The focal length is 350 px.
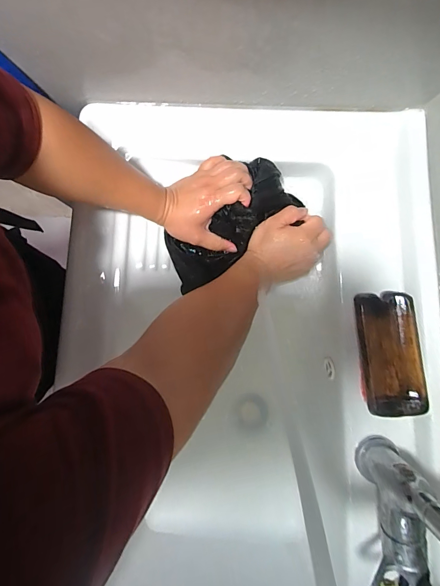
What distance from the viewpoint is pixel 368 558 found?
0.478 m

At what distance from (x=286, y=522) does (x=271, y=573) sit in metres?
0.071

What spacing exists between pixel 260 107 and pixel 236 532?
61.0 cm

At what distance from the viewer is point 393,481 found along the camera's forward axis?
16.77 inches

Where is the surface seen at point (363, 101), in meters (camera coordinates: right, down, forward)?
(0.189, -0.263, 0.435)

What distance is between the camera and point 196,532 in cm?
58.6

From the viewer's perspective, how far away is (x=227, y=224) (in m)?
0.446

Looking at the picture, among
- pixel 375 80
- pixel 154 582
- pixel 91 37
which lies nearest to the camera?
pixel 91 37

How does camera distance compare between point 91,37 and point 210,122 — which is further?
point 210,122

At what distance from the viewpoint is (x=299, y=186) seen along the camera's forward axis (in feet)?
1.697

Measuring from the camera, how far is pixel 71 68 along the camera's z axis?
35.3 centimetres

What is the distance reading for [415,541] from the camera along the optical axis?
410 mm

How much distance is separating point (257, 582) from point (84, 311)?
0.412 metres

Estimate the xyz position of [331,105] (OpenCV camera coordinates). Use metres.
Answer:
(0.149, -0.261, 0.439)

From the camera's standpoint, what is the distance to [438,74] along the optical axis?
37.9 cm

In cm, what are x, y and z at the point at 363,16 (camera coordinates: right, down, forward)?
(13.2, -26.0, 28.6)

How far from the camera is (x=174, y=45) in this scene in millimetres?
317

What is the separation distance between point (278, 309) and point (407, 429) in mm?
219

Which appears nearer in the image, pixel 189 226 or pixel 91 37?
pixel 91 37

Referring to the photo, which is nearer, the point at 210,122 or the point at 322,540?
the point at 322,540

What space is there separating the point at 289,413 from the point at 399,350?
19.4 centimetres

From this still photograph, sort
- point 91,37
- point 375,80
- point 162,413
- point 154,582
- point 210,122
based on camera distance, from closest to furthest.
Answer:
point 162,413 → point 91,37 → point 375,80 → point 210,122 → point 154,582

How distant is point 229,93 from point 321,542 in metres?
0.446
